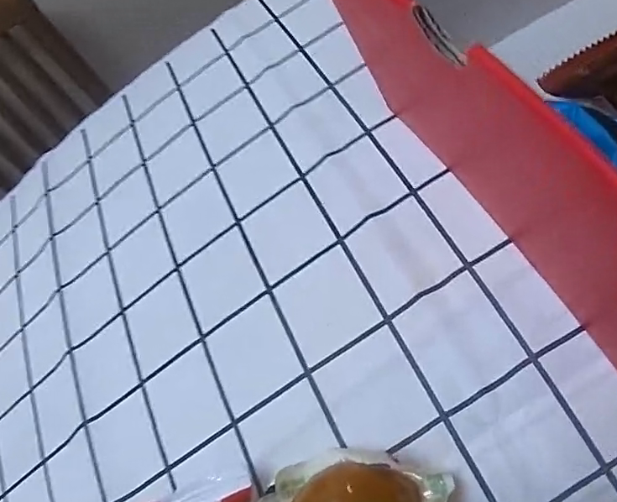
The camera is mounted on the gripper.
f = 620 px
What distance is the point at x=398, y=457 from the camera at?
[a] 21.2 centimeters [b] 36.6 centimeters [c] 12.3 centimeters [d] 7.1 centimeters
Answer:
a
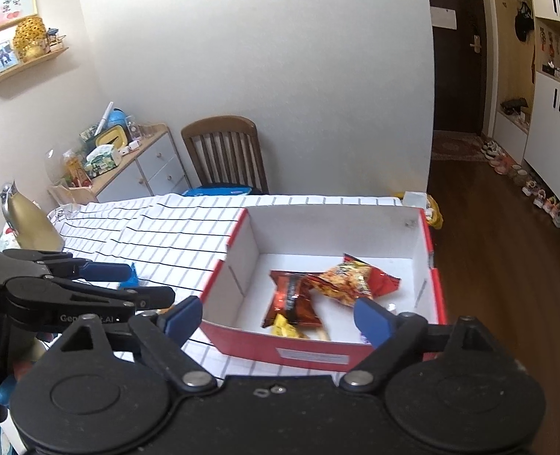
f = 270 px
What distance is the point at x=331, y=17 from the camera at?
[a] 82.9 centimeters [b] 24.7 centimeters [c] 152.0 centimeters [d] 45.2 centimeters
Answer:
a
